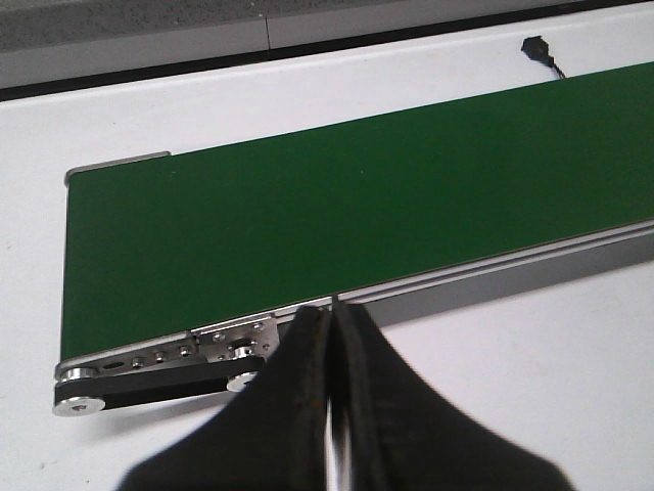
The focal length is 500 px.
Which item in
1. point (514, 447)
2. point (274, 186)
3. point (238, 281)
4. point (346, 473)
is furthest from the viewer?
point (274, 186)

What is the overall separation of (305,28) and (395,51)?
0.106 meters

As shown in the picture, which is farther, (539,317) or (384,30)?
(384,30)

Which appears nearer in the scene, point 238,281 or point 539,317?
point 238,281

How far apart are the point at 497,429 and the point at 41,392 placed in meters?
0.317

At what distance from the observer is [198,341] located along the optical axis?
1.024 ft

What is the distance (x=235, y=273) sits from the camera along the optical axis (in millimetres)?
332

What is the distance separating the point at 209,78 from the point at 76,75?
0.453 feet

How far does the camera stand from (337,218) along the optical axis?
0.357 meters

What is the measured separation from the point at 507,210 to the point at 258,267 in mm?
180

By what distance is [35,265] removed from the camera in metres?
0.415

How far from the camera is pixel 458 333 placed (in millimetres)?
377

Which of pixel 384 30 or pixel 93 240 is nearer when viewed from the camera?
pixel 93 240

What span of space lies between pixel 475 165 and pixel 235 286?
0.658ft

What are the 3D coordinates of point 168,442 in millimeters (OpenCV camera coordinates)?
(-106, 146, 336)

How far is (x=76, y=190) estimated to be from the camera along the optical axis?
0.372 meters

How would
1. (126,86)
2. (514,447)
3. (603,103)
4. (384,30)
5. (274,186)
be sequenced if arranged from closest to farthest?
1. (514,447)
2. (274,186)
3. (603,103)
4. (126,86)
5. (384,30)

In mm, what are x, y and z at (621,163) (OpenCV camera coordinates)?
(220, -45, 379)

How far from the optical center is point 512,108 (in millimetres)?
416

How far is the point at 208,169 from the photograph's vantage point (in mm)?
385

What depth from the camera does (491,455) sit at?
0.206 ft

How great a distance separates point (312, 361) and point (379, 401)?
0.72 inches

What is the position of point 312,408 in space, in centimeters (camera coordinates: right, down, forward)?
(-0.2, 2.8, 7.6)
